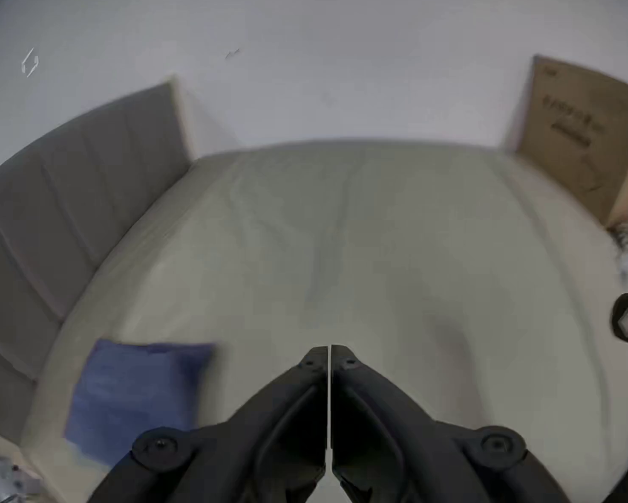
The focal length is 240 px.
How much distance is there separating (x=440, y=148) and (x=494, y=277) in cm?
64.9

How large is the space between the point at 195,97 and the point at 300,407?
108.1 centimetres

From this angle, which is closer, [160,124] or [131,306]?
[131,306]

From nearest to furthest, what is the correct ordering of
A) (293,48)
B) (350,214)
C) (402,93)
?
1. (350,214)
2. (293,48)
3. (402,93)

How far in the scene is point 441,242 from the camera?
1.342 ft

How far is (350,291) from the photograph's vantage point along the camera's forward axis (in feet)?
1.155

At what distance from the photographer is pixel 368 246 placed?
1.371ft

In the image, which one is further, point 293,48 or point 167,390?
point 293,48

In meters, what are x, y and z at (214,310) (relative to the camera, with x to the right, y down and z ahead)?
(-0.154, 0.091, 0.347)

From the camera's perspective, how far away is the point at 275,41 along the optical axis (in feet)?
2.094

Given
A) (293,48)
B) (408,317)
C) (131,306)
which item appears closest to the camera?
(408,317)

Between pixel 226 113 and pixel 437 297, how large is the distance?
3.141 feet

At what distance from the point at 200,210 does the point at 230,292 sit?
1.019 ft

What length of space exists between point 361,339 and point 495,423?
205 millimetres

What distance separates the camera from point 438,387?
0.761ft

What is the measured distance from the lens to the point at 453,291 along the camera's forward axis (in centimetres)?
32.8

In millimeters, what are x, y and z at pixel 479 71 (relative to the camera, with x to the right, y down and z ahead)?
(639, -712, 623)

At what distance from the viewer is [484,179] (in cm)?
58.6

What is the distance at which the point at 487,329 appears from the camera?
272 mm

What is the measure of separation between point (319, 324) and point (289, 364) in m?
0.067

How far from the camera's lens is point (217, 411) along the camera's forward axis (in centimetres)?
23.5

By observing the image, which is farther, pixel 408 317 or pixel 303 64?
pixel 303 64

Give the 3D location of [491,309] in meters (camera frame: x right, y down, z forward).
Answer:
(0.267, 0.088, 0.294)
